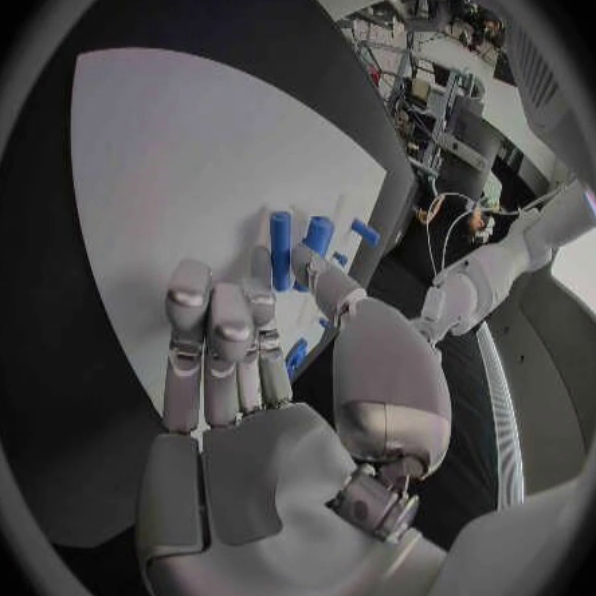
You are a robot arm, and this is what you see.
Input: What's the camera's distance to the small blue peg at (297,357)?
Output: 34.5 centimeters
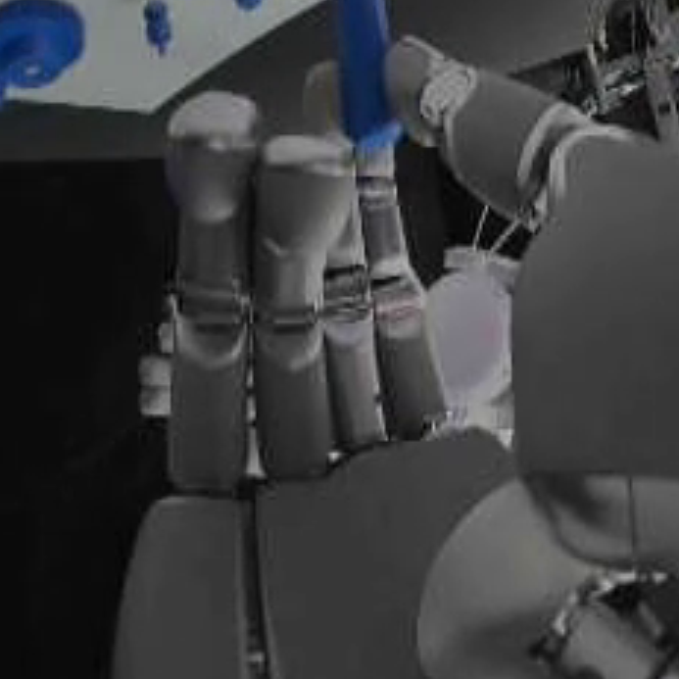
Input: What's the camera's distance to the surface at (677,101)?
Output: 83.5 centimeters
